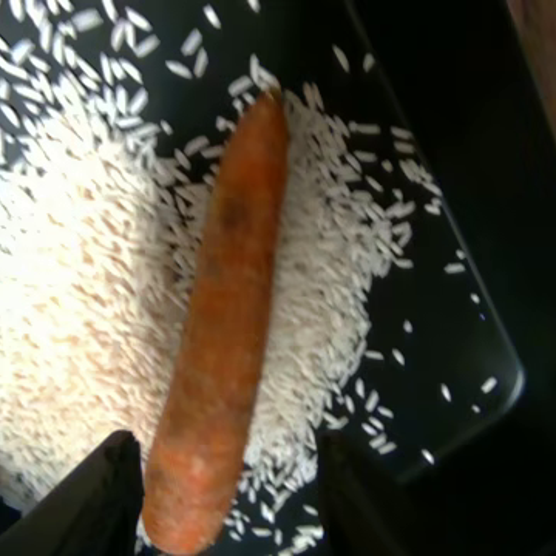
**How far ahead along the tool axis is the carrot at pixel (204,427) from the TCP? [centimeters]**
Roughly 3.0 cm.

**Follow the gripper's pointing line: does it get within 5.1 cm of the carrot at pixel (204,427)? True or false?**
True.

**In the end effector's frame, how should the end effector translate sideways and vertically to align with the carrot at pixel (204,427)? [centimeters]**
Left by 0.4 cm, then down by 2.1 cm.

